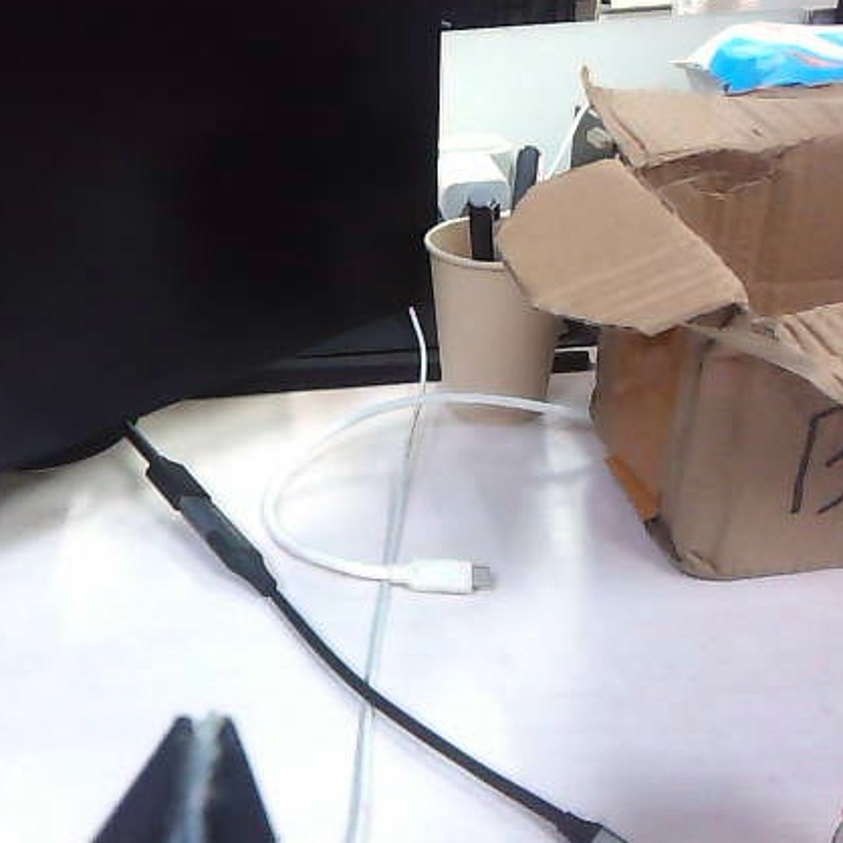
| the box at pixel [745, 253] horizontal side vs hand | Right |
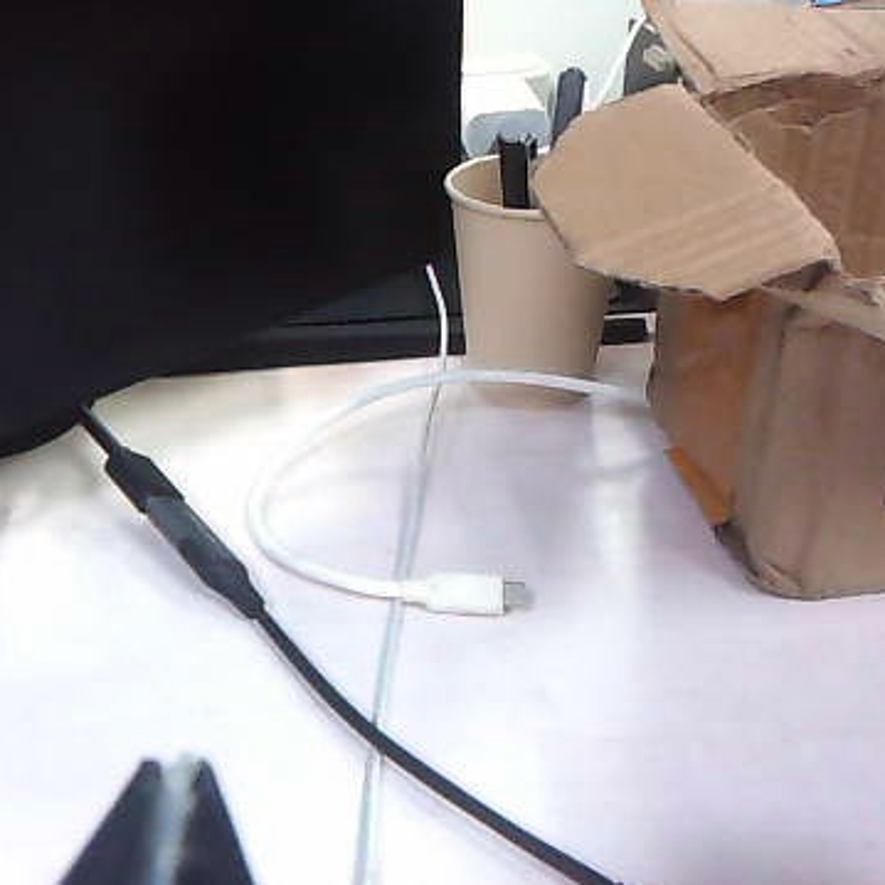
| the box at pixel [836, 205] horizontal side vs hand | Right |
